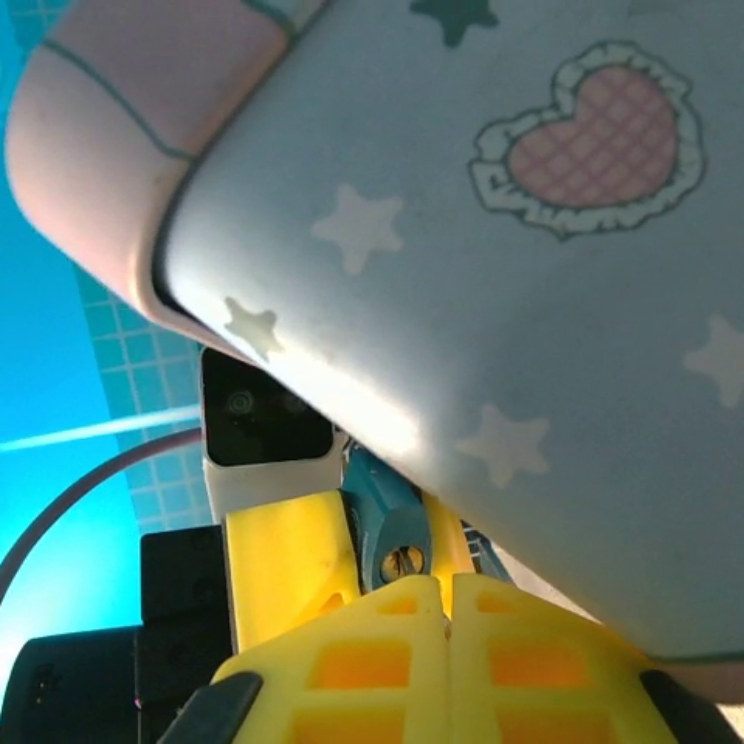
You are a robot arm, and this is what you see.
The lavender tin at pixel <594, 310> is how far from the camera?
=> 0.051 metres.
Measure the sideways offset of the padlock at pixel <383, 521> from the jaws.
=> Approximately 0.012 metres left.
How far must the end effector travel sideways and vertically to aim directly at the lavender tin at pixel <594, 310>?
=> 0.012 metres right and 0.055 metres up in the tool frame.
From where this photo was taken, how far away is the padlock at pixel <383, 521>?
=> Approximately 0.110 metres.
